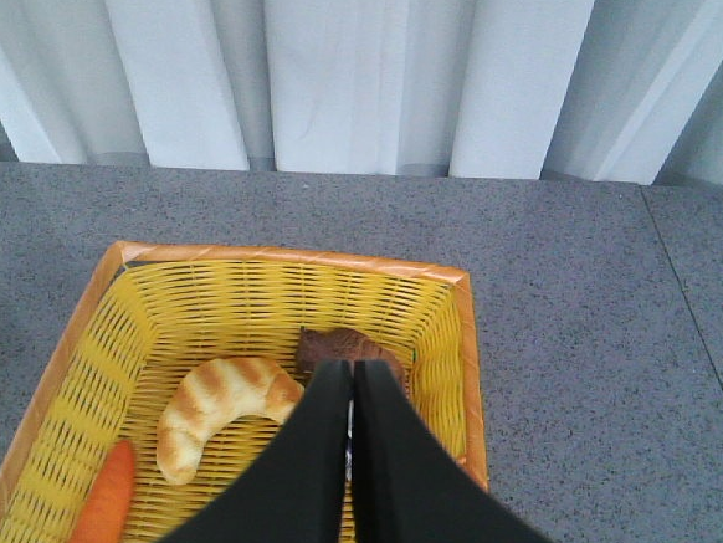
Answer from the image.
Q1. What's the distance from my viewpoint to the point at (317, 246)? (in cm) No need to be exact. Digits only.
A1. 58

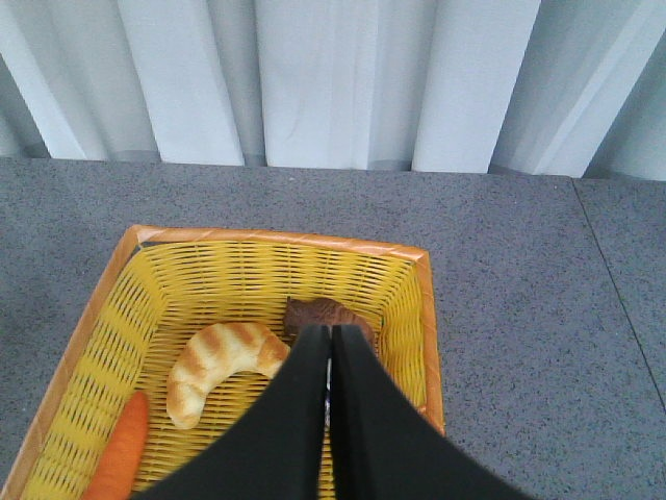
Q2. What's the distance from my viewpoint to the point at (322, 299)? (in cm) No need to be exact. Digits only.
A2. 48

